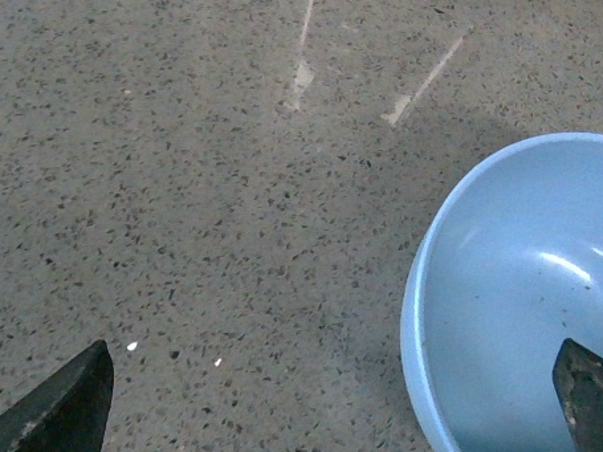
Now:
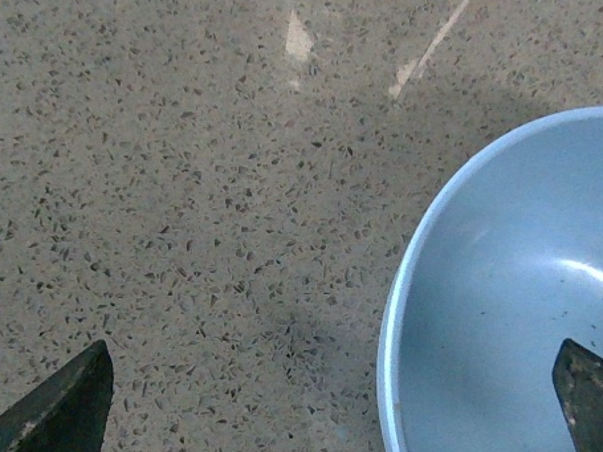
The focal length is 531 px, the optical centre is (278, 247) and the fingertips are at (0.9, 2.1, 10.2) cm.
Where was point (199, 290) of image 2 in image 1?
[247, 272]
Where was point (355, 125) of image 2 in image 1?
[373, 143]
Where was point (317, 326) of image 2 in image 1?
[343, 304]
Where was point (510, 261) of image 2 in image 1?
[499, 256]
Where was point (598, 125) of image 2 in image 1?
[566, 147]
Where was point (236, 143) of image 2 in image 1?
[277, 154]
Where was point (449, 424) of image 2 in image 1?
[452, 384]
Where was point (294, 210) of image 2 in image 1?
[324, 210]
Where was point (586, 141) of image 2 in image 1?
[557, 159]
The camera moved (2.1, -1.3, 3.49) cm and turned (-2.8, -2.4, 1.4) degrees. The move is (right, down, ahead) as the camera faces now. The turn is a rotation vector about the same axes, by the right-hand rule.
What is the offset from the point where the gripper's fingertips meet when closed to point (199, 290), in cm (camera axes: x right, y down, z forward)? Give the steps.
Same point in image 1: (247, 272)
Lens distortion: small
With the camera's turn undone = (247, 272) rotated by (2.8, 2.4, -1.4) degrees = (270, 246)
Shift in x = 270 − 199 = 71 px
Pixels from centre = 270 − 278 = -8 px
Depth = (focal length × move right − pixels from centre × move ahead) ÷ shift = (531 × 2.1 − (-8) × 3.49) ÷ 71 = (1115.1 − (-27.92)) ÷ 71 = 1143.02 ÷ 71 = 16.1 cm
Right of the camera = (x − centre x) × depth ÷ focal length = (199 − 278) × 16.1 ÷ 531 = -2.4 cm
Down from the camera = (y − centre y) × depth ÷ focal length = (290 − 247) × 16.1 ÷ 531 = 1.3 cm
From the fingertips = (right, down, depth) − fingertips = (-2.4, 1.3, 16.1) − (0.9, 2.1, 10.2) = (-3.3, -0.8, 5.9) cm
Between the fingers? no
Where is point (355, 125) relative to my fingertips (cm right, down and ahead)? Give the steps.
Same point in image 1: (373, 143)
Lens distortion: small
With the camera's turn undone = (373, 143) rotated by (2.8, 2.4, -1.4) degrees = (394, 112)
Shift in x = 394 − 355 = 39 px
Pixels from centre = 394 − 278 = 116 px
Depth = (focal length × move right − pixels from centre × move ahead) ÷ shift = (531 × 2.1 − 116 × 3.49) ÷ 39 = (1115.1 − 404.84) ÷ 39 = 710.26 ÷ 39 = 18.2 cm
Right of the camera = (x − centre x) × depth ÷ focal length = (355 − 278) × 18.2 ÷ 531 = 2.6 cm
Down from the camera = (y − centre y) × depth ÷ focal length = (125 − 247) × 18.2 ÷ 531 = -4.2 cm
From the fingertips = (right, down, depth) − fingertips = (2.6, -4.2, 18.2) − (0.9, 2.1, 10.2) = (1.7, -6.3, 8.0) cm
Between the fingers? no
